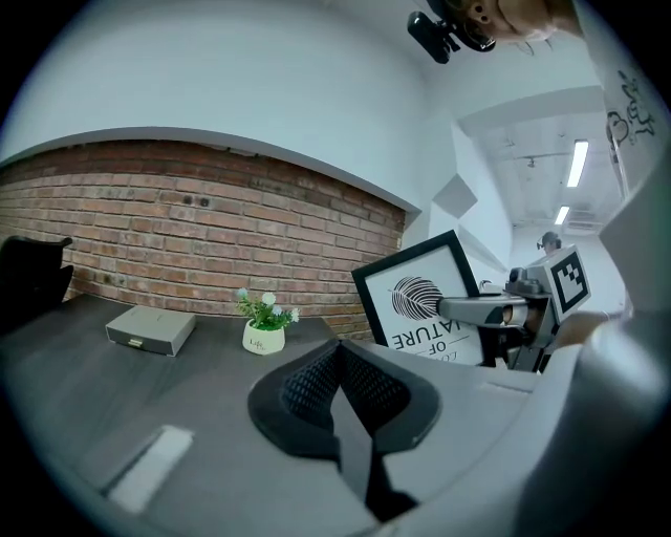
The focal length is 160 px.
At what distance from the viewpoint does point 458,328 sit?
17.3 cm

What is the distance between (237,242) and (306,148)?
44.5 cm

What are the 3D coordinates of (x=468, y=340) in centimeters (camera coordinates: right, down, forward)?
(17.6, 10.3, 16.6)

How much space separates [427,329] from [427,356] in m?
0.040

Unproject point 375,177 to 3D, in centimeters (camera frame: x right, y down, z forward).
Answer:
(17.6, -39.8, 66.4)

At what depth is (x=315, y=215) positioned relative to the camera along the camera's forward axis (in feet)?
2.274

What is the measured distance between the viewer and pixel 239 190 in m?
0.532

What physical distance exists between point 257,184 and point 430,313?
2.295 ft

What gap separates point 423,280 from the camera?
0.195 meters

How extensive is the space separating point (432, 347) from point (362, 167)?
0.695 m

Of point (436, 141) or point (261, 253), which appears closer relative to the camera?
point (261, 253)

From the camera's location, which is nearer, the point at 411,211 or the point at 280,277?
the point at 280,277

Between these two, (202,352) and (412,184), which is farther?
(412,184)

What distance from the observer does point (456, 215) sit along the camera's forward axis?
95.0 cm

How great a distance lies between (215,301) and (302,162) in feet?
2.143

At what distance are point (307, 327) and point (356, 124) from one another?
931 mm

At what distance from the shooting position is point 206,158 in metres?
0.445

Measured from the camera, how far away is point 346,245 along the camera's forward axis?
2.587 feet

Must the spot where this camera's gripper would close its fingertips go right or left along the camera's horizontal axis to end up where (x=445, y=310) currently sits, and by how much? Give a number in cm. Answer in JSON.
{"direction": "right", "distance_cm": 12.9}

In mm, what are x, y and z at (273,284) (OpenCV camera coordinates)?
(-273, 87, 641)

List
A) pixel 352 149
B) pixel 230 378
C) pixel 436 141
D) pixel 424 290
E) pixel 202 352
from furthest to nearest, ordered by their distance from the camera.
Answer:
1. pixel 436 141
2. pixel 352 149
3. pixel 202 352
4. pixel 230 378
5. pixel 424 290

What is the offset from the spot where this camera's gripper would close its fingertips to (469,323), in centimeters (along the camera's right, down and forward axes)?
(15.0, 1.8, 4.1)

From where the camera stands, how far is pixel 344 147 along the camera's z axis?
0.572m

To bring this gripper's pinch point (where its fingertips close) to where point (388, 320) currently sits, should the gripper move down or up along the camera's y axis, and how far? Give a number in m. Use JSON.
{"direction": "down", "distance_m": 0.025}

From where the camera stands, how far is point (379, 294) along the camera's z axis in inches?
8.45

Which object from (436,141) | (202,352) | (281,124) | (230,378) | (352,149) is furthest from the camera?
(436,141)

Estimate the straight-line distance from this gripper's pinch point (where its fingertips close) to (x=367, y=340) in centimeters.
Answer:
95.1
